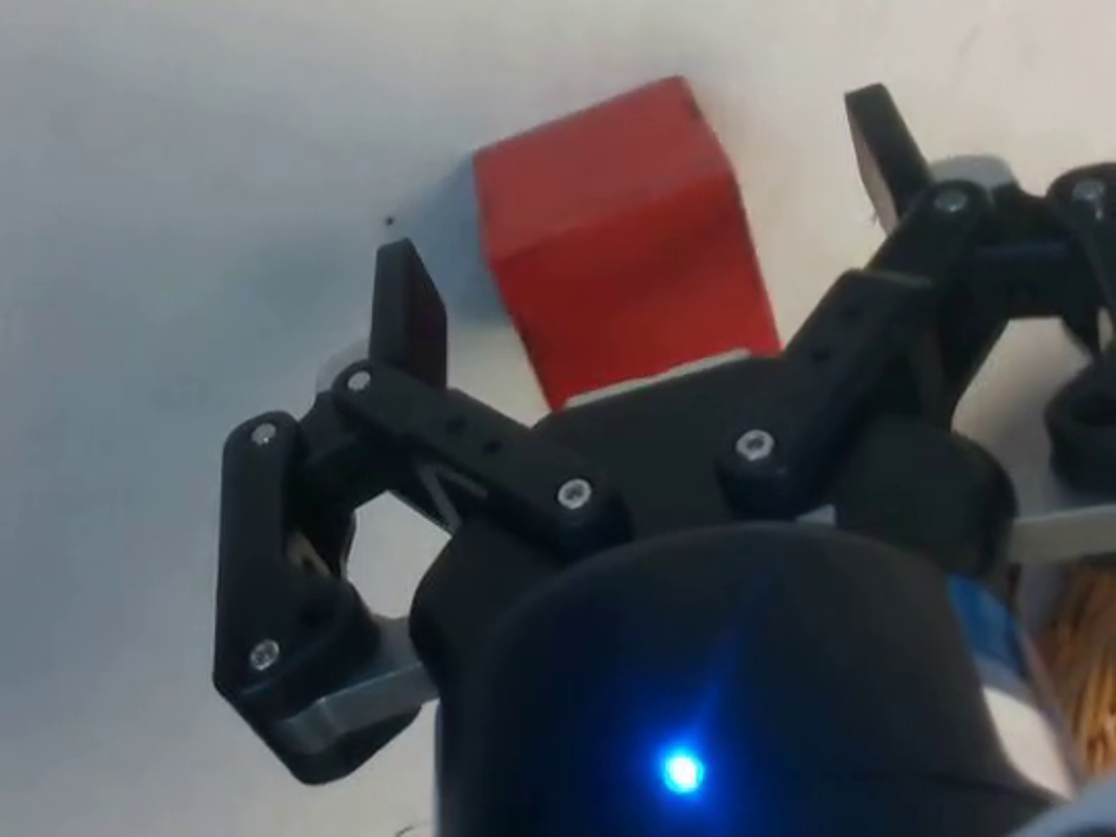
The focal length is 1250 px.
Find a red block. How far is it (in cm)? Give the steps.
Pixel: (616, 246)
Edge pixels: (496, 277), (743, 209)
Size in pixels = √((743 − 496)² + (277 − 209)²) = 256 px
Real size ≈ 4.9 cm
Distance from the camera = focal length × real size ÷ size in pixels = 1250 × 4.9 ÷ 256 = 23.9 cm
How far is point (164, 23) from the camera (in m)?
0.268
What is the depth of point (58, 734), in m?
0.383
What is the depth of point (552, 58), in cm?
27.5
